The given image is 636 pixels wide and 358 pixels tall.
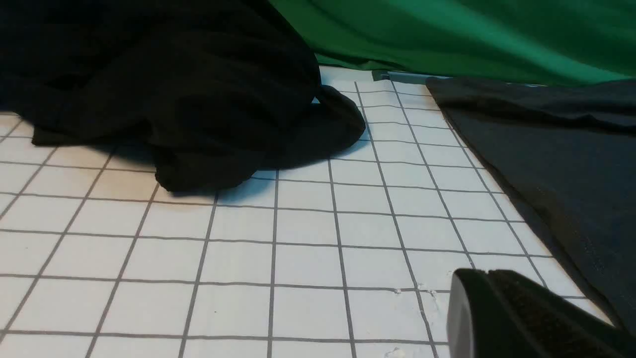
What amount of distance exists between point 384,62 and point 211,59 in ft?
0.991

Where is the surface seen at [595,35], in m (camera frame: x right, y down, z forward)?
(0.374, -0.202, 0.611)

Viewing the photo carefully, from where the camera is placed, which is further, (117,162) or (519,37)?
(519,37)

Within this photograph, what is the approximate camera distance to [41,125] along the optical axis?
1.298 ft

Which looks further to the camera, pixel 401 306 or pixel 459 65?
pixel 459 65

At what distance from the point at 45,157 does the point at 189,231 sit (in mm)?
158

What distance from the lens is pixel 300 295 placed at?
0.950ft

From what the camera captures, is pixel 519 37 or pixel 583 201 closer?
pixel 583 201

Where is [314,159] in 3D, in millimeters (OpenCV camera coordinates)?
(-5, -23, 412)

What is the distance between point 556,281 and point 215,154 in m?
0.270

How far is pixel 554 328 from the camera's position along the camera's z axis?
0.289ft

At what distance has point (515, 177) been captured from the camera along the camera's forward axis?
0.423 m

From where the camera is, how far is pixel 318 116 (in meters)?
0.445

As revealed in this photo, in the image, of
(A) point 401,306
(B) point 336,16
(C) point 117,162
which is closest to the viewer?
(A) point 401,306

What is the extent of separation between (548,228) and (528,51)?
33.4 cm

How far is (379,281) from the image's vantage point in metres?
0.307

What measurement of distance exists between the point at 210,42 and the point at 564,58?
49.8cm

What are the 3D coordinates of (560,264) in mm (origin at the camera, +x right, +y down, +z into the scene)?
(184, 61, 344)

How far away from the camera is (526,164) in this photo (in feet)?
1.470

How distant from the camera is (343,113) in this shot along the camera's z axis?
0.451m

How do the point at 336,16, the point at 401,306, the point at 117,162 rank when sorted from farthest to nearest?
the point at 336,16 → the point at 117,162 → the point at 401,306

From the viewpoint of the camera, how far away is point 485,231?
14.30 inches

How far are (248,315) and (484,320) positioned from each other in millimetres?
204
